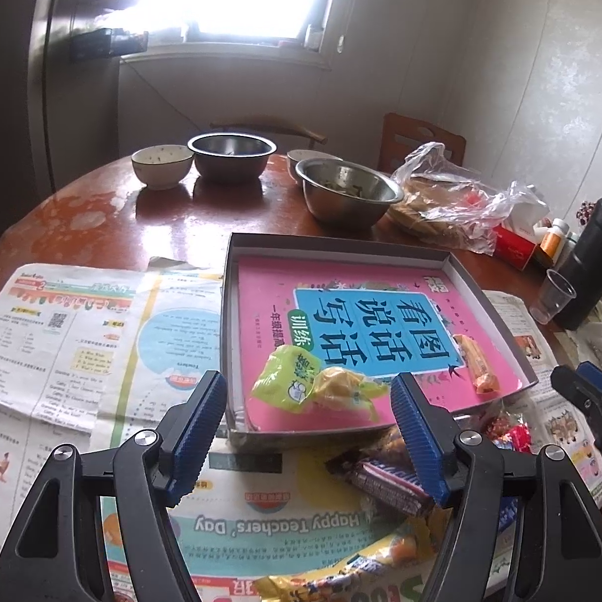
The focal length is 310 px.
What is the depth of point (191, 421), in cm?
8.3
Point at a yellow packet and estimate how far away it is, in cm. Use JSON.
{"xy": [348, 389], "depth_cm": 21.1}
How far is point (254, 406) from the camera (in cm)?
20.5
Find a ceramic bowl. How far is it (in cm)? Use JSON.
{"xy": [163, 166], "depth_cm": 41.0}
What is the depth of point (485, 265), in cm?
49.0
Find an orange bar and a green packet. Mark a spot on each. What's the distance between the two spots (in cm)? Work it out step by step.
Orange bar: at (479, 362), depth: about 26.5 cm
Green packet: at (291, 379), depth: about 20.7 cm
Difference across the image: about 18.0 cm
Depth difference = 26.5 - 20.7 = 5.8 cm
Straight-line distance = sqrt(difference across the image^2 + depth difference^2) = sqrt(18.0^2 + 5.8^2) = 18.9 cm
